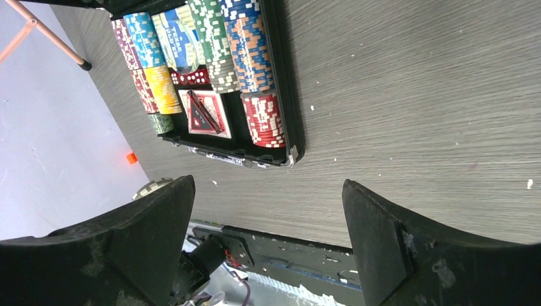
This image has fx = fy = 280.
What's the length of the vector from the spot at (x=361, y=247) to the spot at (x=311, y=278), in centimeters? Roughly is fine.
36

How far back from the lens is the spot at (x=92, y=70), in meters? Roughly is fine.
0.63

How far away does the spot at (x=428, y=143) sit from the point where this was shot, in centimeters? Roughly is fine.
23

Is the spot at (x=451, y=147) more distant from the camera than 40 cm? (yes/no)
no

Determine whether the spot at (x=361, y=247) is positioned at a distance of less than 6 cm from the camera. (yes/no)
no

